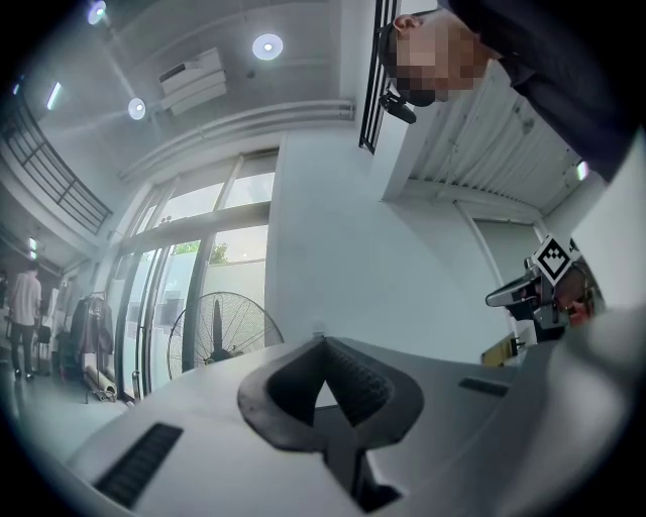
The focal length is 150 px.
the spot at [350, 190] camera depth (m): 1.579
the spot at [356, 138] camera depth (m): 2.229
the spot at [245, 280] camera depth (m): 1.480
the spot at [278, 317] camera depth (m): 1.026
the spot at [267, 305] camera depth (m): 1.043
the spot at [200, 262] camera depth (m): 1.539
